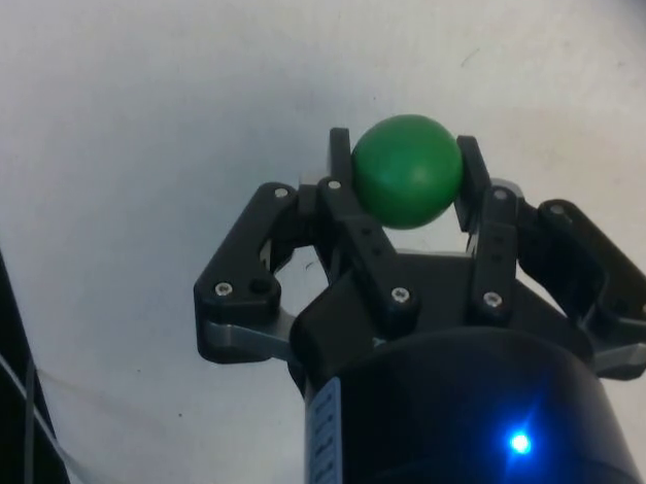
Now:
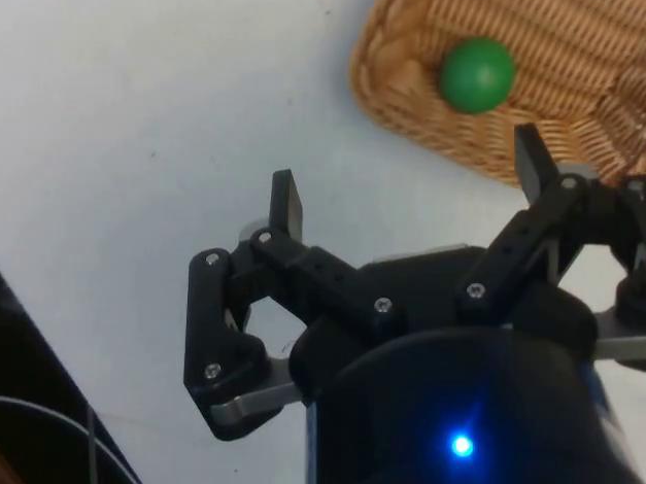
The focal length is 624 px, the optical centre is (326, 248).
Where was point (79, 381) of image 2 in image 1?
[9, 251]
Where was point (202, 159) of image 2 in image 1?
out of view
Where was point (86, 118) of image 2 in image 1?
out of view
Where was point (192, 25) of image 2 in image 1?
out of view
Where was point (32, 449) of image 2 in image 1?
out of view
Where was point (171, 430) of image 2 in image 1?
[115, 347]
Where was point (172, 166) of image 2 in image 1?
out of view
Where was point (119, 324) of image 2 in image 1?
[96, 179]
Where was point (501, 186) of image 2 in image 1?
out of view
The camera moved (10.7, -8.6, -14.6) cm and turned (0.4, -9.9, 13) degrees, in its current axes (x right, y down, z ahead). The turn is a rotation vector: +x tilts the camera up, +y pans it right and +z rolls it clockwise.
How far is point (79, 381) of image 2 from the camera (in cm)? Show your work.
In image 1: (9, 251)
Lens distortion: small
Without the rotation = (9, 251) rotated by (-0.4, 9.9, -13) degrees = (142, 310)
Shift in y = 310 - 381 = -71 px
Pixels from centre = 310 - 248 = 62 px
Depth = (focal length * move down - pixels from centre * move ahead) / shift = (624 * (-8.6) - 62 * (-14.6)) / (-71) = (-5366.4 - (-905.2)) / (-71) = -4461.2 / (-71) = 62.8 cm
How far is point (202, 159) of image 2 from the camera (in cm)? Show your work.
In image 1: out of view, so can't triangulate
Depth by eye: about 46.2 cm
